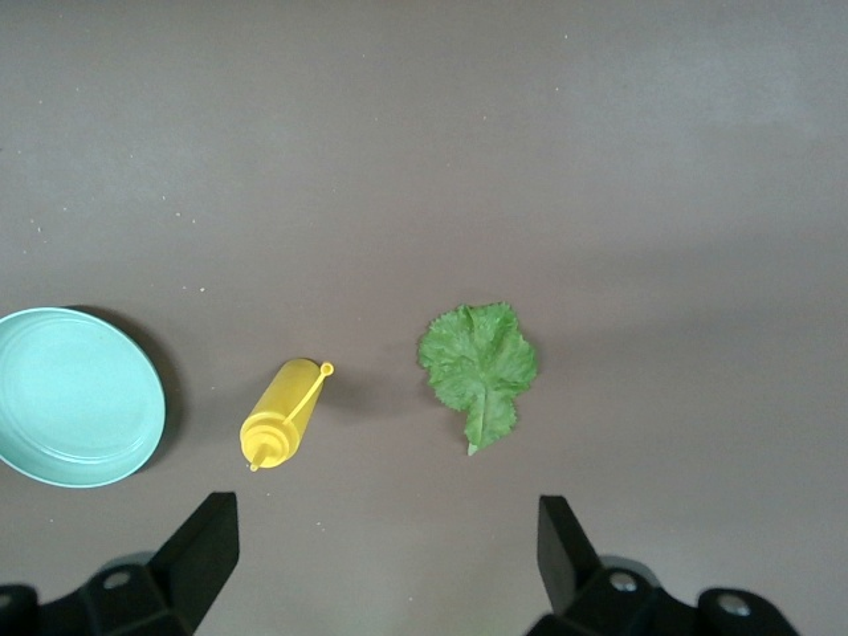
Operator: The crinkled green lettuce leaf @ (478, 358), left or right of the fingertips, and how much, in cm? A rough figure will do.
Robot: Maybe 7 centimeters right.
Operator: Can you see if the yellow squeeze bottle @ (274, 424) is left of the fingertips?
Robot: Yes
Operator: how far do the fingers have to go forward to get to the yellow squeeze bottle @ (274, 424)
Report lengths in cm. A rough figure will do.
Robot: 24 centimeters along the approach axis.
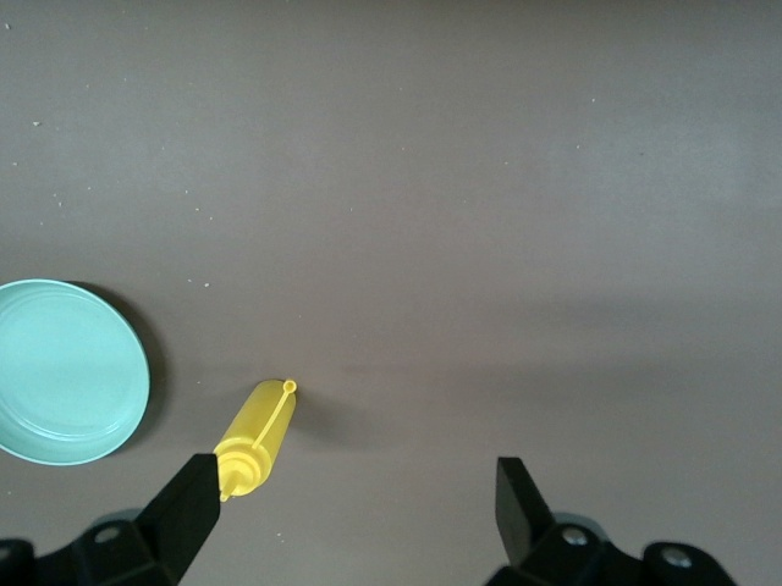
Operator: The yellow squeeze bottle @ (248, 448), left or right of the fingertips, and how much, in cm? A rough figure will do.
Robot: Maybe 10 centimeters left.
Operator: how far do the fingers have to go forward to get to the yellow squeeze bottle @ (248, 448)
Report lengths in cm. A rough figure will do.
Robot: 20 centimeters along the approach axis.
